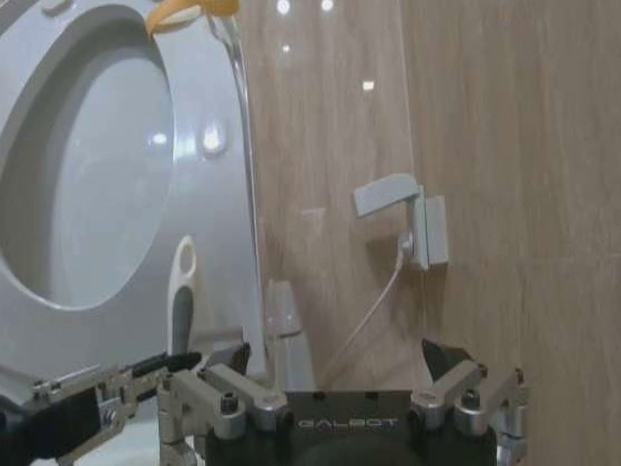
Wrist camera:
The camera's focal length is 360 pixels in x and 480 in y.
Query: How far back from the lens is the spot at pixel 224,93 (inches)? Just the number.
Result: 16.5
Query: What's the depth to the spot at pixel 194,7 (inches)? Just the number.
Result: 18.1
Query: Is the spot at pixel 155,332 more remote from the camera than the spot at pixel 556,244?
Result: Yes.
